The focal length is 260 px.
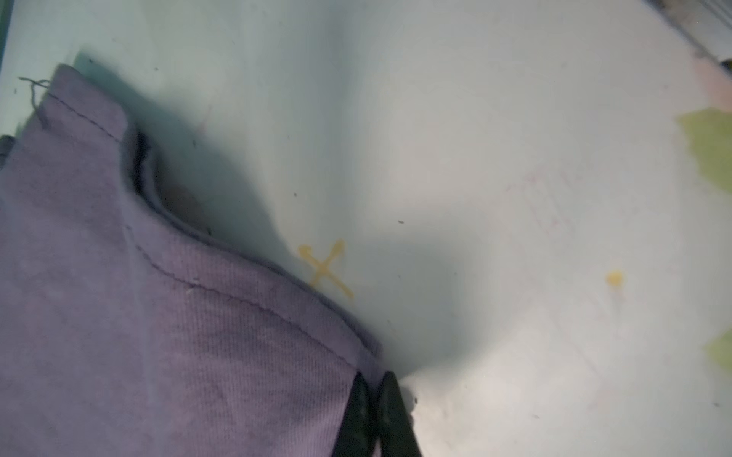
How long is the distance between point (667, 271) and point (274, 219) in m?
0.132

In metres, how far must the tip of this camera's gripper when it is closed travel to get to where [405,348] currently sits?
0.018

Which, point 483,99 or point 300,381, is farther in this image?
point 300,381

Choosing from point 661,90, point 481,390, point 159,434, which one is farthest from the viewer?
point 159,434

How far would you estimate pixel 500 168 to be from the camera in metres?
0.084

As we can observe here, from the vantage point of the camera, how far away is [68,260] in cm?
11.4

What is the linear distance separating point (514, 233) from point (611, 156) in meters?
0.034

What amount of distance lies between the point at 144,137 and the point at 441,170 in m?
0.120

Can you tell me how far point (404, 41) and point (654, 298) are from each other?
4.33 inches

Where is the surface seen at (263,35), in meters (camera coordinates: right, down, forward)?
(-0.038, -0.067, 0.093)

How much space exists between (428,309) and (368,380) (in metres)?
0.033

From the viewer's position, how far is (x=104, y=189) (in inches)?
4.23

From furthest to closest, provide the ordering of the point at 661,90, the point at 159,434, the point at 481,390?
the point at 159,434
the point at 481,390
the point at 661,90

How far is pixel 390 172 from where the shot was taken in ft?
0.298

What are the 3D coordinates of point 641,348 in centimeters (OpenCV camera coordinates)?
(8.9, 3.4, 8.3)

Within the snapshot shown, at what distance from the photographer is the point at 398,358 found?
3.97 inches

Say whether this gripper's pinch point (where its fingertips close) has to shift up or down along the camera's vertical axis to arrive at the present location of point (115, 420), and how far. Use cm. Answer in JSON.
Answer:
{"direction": "down", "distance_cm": 3.6}

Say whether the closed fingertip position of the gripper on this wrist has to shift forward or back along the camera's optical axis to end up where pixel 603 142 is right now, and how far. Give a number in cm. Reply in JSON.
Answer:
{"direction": "back", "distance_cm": 1.8}

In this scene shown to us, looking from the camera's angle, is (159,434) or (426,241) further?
(159,434)

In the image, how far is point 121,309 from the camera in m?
0.114

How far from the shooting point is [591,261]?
3.24 inches

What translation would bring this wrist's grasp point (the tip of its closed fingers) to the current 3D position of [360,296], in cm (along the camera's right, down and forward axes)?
(-0.3, -2.9, 0.5)

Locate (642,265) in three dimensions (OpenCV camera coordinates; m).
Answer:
(0.085, 0.009, 0.080)

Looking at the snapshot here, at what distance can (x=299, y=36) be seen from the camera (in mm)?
90

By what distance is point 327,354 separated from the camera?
0.340 ft

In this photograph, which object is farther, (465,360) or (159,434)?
(159,434)

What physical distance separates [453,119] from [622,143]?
49 mm
